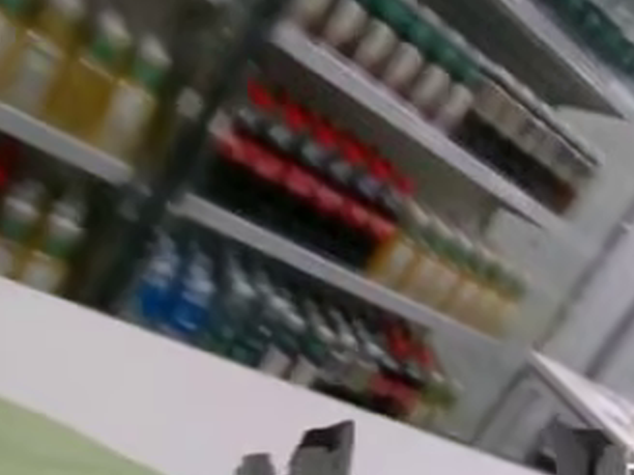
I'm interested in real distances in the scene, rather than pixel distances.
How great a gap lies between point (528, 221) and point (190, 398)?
1.29m

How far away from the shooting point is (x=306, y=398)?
22.93 inches

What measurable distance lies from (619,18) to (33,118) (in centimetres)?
128.0

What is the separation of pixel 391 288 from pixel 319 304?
0.19 metres

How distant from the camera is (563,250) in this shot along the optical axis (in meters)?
1.59

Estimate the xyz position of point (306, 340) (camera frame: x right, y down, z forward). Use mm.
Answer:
(-18, 229, 1409)

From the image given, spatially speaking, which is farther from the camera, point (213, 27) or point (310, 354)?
point (310, 354)

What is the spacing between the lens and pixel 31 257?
1142mm

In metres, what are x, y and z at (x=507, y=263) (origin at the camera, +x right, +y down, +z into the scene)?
(0.491, 0.067, 1.577)

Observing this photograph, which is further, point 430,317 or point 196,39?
point 430,317

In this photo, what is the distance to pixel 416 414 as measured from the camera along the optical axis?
149.9 centimetres

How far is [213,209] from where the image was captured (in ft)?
4.07

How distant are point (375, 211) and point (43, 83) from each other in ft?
2.17

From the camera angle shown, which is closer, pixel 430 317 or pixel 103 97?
pixel 103 97

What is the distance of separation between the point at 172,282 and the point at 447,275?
2.089 ft

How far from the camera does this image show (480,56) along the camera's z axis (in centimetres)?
136.8

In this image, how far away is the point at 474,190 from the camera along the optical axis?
1.83 meters

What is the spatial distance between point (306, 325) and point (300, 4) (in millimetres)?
657

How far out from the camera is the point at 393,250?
1447 millimetres

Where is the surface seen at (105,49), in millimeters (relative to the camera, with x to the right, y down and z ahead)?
(-341, -309, 1138)

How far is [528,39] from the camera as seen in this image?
145.2cm
